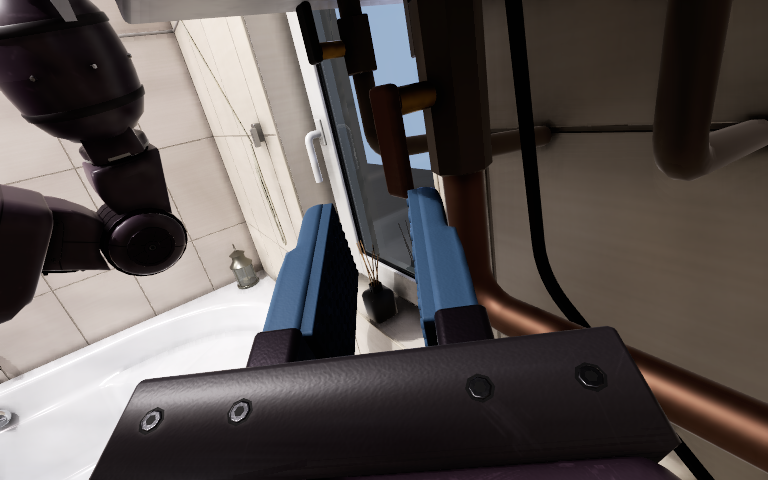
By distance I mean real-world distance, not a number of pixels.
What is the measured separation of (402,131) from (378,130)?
0.042ft

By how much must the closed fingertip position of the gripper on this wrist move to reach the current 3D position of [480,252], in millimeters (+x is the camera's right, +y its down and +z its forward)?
(56, 9, 65)

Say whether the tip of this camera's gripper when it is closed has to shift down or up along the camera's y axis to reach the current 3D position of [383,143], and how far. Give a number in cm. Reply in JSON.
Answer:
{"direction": "up", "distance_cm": 4.2}

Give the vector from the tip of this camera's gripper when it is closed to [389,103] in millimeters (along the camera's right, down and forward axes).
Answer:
(4, -55, 13)

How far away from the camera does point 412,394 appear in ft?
0.197

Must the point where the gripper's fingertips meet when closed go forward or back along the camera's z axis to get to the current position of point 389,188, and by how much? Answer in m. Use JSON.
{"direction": "forward", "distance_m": 0.036}

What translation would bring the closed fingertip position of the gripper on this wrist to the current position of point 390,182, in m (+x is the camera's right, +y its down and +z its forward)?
(0.004, -0.026, 0.034)

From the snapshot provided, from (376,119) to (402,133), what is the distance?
0.047 ft

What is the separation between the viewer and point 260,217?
140.4 centimetres

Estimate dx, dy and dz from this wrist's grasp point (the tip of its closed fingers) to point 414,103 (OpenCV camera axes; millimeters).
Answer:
(15, -58, 21)

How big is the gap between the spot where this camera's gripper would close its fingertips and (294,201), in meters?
0.877

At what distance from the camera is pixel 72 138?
15.36 inches

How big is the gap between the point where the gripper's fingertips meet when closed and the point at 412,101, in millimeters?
64

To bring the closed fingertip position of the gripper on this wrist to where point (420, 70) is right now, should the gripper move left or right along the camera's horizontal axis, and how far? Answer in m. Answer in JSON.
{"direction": "right", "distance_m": 0.019}

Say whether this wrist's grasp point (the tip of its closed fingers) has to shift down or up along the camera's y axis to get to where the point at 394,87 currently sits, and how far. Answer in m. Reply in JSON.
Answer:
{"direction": "up", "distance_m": 0.061}

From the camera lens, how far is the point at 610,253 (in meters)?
0.304

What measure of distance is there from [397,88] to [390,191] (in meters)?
0.046

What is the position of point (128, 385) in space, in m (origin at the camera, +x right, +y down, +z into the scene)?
(-1.015, 0.578, 1.388)

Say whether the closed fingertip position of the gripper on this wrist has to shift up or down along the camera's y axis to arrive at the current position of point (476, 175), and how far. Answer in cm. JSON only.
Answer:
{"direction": "up", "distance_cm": 3.1}

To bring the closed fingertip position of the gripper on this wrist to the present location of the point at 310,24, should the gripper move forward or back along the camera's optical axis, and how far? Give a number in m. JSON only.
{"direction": "forward", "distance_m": 0.120}
